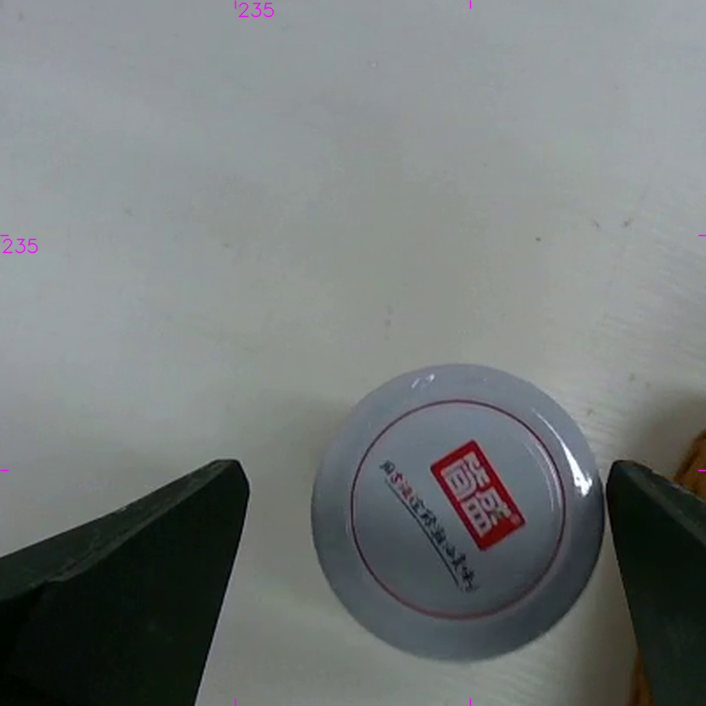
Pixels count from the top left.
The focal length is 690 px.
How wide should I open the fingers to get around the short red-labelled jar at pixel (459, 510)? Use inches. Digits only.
2.4
